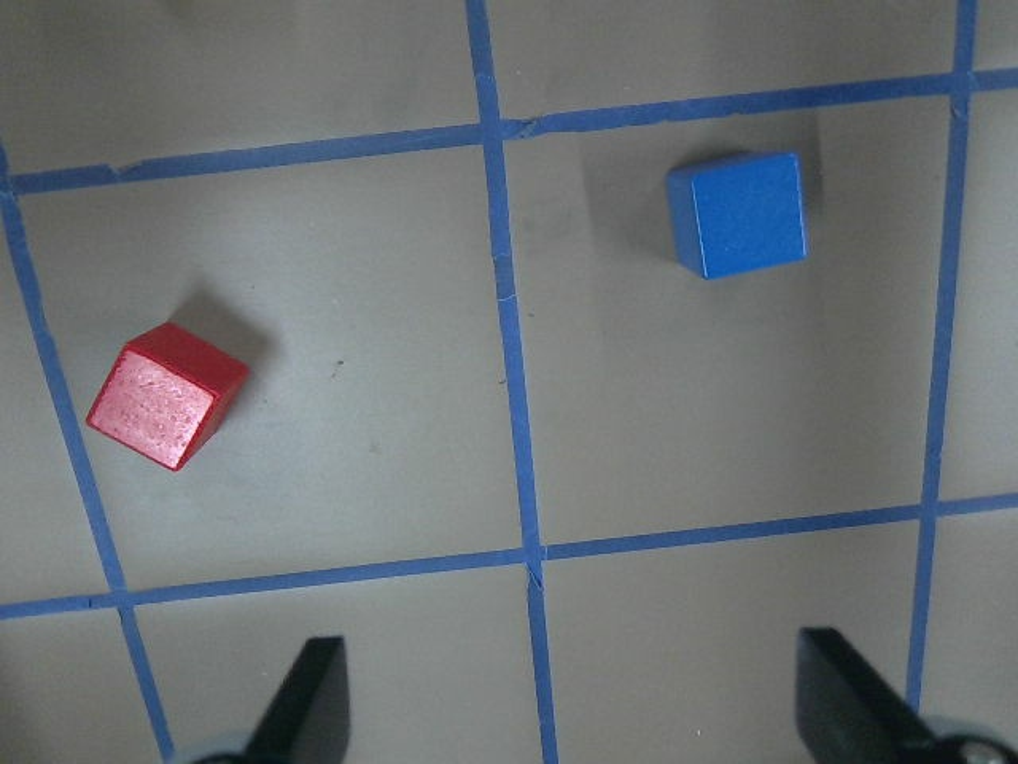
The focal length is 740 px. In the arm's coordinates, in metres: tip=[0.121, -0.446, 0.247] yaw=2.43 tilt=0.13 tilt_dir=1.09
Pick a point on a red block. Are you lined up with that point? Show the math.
Red block: pixel (170, 385)
Going straight down, the gripper lands at: (520, 378)
Error right in the image ≈ -0.171 m
Error up in the image ≈ 0.013 m
Image right, in the arm's axes = (cos(yaw), sin(yaw)) = (cos(2.43), sin(2.43)) = (-0.757, 0.653)
Image up, in the arm's axes = (-sin(yaw), cos(yaw)) = (-0.653, -0.757)
Move = error right × image right + error up × image up = -0.171 × (-0.757, 0.653) + 0.013 × (-0.653, -0.757) = (0.121, -0.122) m
Target = tip + move = (0.121, -0.446) + (0.121, -0.122) = (0.242, -0.568) m
Distance to move = √(0.121² + (-0.122)²) = 0.172 m
Lined up (within 0.02 m)? 0.172 ≥ 0.02, so no
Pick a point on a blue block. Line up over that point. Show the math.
Blue block: pixel (737, 206)
Going straight down, the gripper lands at: (520, 378)
Error right in the image ≈ 0.097 m
Error up in the image ≈ 0.091 m
Image right, in the arm's axes = (cos(yaw), sin(yaw)) = (cos(2.43), sin(2.43)) = (-0.757, 0.653)
Image up, in the arm's axes = (-sin(yaw), cos(yaw)) = (-0.653, -0.757)
Move = error right × image right + error up × image up = 0.097 × (-0.757, 0.653) + 0.091 × (-0.653, -0.757) = (-0.133, -0.006) m
Target = tip + move = (0.121, -0.446) + (-0.133, -0.006) = (-0.012, -0.452) m
Distance to move = √((-0.133)² + (-0.006)²) = 0.133 m
Lined up already (within 0.02 m)? 0.133 ≥ 0.02, so no
